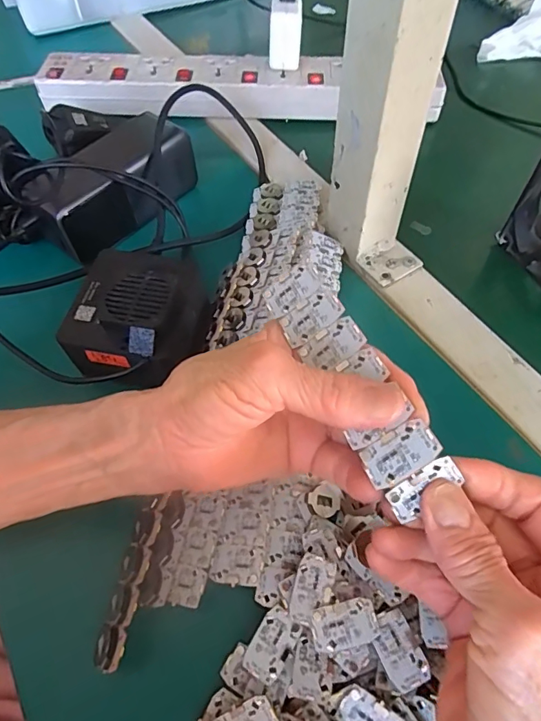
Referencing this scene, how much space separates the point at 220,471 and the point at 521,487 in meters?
0.121

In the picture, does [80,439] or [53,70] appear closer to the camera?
[80,439]

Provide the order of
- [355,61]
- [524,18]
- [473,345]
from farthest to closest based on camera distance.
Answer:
1. [524,18]
2. [473,345]
3. [355,61]

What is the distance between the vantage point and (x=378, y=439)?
0.187 m

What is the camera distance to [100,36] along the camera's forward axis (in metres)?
0.600

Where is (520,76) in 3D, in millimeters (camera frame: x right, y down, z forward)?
(280, -318, 520)

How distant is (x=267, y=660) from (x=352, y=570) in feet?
0.183

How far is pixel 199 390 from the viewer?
0.189 m

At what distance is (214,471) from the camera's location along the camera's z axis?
0.681ft

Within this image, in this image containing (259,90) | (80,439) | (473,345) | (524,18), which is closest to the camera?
(80,439)

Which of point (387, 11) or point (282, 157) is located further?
point (282, 157)

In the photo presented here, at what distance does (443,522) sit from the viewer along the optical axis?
0.569 feet

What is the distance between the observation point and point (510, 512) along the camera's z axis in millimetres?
178

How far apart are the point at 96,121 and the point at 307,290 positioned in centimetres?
29.2

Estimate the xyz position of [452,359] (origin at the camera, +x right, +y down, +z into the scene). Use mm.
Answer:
(122, 0, 314)

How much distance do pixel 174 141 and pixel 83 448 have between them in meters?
0.261

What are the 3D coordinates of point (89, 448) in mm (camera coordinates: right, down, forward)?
(-82, 40, 212)

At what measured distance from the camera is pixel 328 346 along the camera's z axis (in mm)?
207

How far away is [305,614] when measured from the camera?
8.45 inches

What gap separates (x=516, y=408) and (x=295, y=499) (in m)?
0.151

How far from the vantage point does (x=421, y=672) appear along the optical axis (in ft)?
0.660

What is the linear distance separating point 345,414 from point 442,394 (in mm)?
175

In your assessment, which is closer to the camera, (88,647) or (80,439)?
(80,439)
